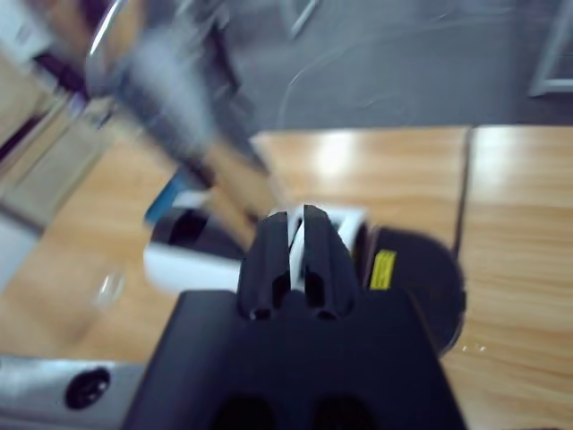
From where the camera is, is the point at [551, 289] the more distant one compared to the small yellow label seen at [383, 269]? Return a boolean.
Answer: true
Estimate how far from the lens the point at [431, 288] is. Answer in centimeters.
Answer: About 19.3 centimeters from the camera.
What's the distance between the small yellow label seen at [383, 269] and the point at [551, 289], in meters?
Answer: The distance is about 0.253 meters.
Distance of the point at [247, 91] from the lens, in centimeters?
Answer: The camera is 235.1 centimeters from the point at [247, 91].
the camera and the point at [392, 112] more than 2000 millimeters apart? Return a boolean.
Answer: false
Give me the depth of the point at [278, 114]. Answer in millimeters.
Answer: About 2024 millimeters from the camera.
